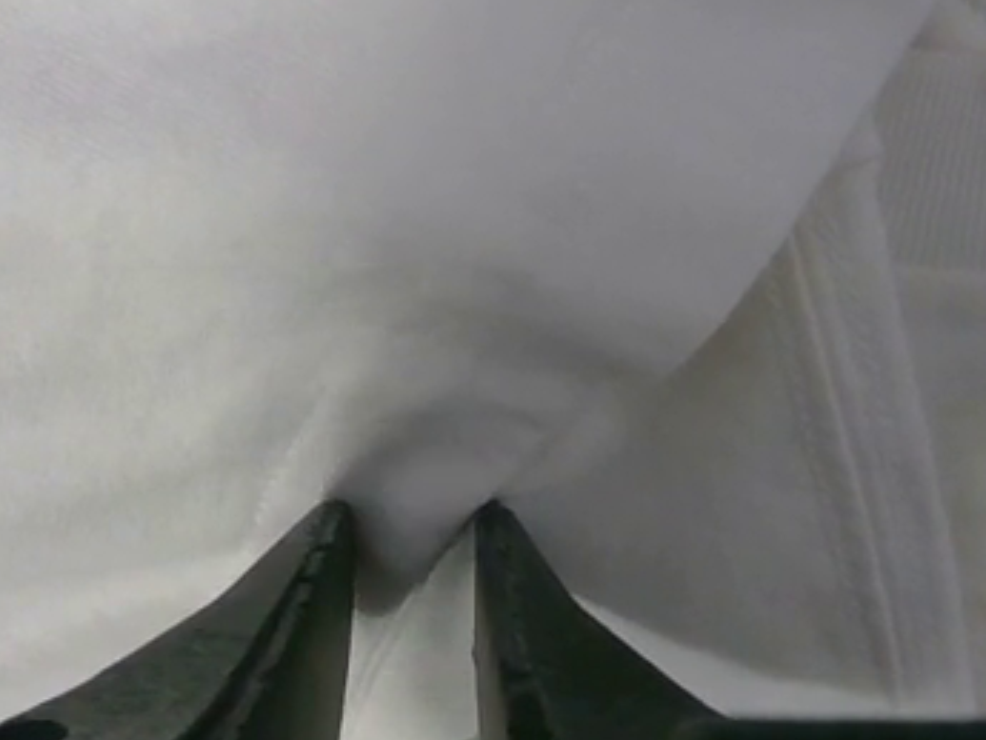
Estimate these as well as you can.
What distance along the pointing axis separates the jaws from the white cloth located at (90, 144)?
15 millimetres
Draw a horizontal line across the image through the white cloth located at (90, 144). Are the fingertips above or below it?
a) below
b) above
a
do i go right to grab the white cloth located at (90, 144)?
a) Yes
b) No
b
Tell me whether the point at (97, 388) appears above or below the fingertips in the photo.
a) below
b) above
b
